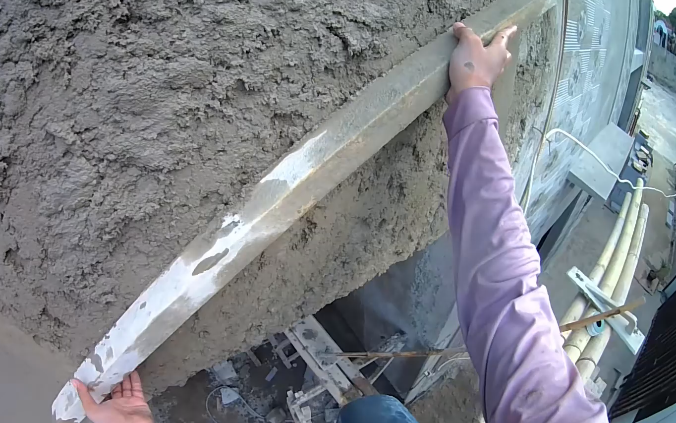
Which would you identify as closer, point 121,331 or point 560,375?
point 560,375

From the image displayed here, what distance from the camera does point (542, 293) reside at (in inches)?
11.31

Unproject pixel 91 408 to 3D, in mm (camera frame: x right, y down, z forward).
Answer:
(-326, 260, 242)

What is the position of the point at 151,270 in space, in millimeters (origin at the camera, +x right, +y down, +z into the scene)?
(-220, 68, 310)

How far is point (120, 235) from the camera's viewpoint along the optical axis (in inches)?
10.44

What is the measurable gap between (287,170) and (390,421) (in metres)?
0.486

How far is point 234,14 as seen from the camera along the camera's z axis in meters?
0.211

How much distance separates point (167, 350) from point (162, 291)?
7.26 inches

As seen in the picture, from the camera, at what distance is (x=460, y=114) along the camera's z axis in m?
0.315

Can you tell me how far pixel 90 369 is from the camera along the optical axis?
28.3 cm

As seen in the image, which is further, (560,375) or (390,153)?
(390,153)

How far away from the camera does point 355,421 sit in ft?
1.568

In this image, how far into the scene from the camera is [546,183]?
1.134 metres

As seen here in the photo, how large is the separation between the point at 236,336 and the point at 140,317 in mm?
218

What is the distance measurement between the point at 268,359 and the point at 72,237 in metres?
3.802

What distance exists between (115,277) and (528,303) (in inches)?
18.19

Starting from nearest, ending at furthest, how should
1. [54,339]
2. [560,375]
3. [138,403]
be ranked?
1. [560,375]
2. [54,339]
3. [138,403]

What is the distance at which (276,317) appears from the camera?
509 mm

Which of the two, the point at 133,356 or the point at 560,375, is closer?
the point at 560,375

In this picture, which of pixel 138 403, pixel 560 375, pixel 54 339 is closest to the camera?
pixel 560 375

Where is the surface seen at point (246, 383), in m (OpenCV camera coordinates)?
(-1.108, 2.135, 3.246)

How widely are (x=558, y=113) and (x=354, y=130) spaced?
937 millimetres

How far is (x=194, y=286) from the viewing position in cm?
29.2
